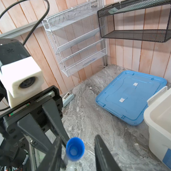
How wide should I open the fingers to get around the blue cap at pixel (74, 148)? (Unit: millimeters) 16
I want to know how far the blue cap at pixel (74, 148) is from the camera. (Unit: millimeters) 81
